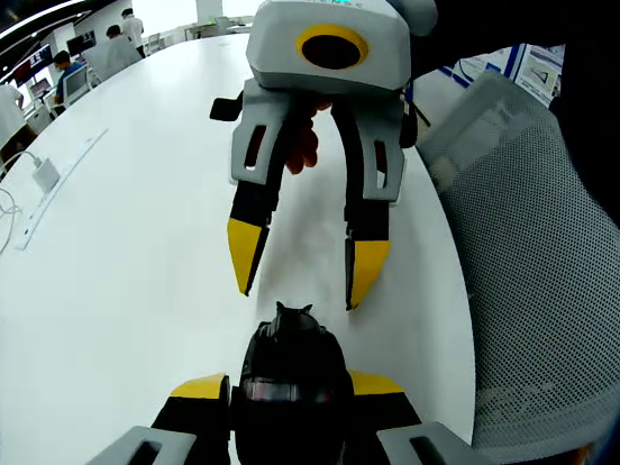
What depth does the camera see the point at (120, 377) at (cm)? The point at (120, 377) sits about 11.7 cm away.
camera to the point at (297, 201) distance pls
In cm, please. It's roughly 24.0 cm from the lens.
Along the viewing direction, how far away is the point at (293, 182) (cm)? The camera is 25.7 cm from the point at (293, 182).
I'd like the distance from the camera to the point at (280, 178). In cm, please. Looks like 13.8 cm.
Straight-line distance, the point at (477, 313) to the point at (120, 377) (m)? I'd say 0.347 m.
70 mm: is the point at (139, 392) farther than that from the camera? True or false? true
